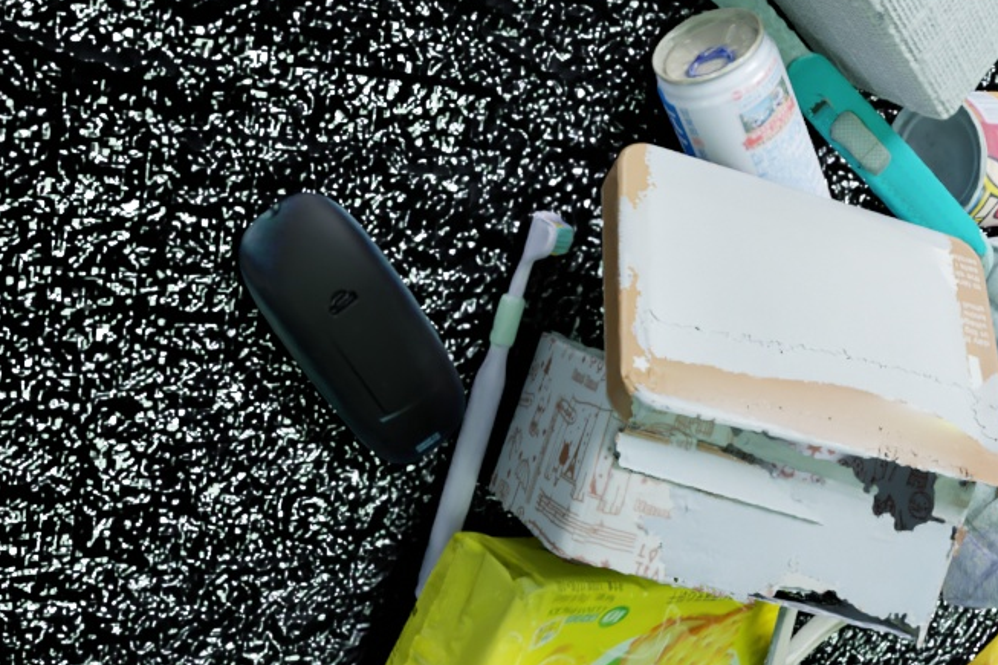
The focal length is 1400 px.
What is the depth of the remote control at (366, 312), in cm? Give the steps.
Edges: (267, 211), (440, 443)
Actual span across the view ≈ 11.6 cm
Span in pixels = √((440 - 267)² + (443 - 211)²) = 289 px
Depth = focal length × actual span / span in pixels = 1400 × 11.6 / 289 = 56.2 cm
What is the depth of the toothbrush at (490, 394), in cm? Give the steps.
Edges: (558, 213), (416, 592)
Actual span across the view ≈ 17.8 cm
Span in pixels = √((558 - 416)² + (592 - 213)²) = 405 px
Depth = focal length × actual span / span in pixels = 1400 × 17.8 / 405 = 61.5 cm
